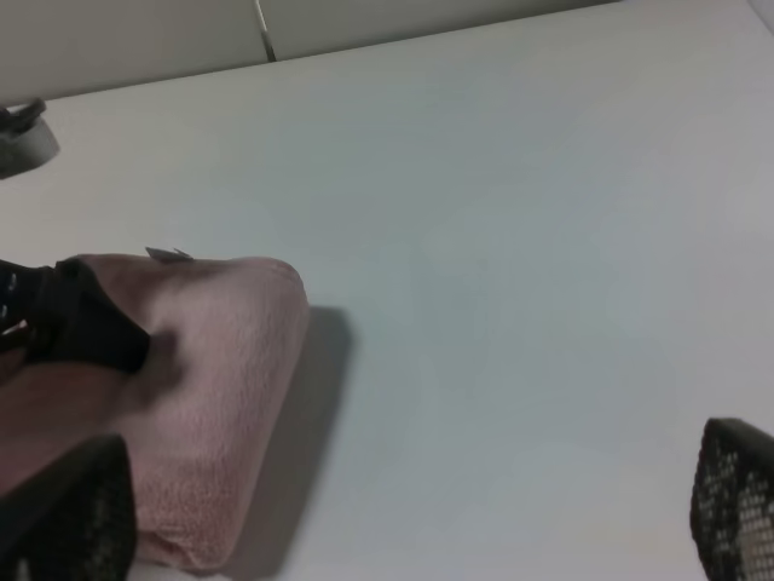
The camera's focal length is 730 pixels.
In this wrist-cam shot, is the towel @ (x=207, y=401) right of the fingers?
No.
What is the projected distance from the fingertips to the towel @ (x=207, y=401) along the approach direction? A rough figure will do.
21 centimetres.
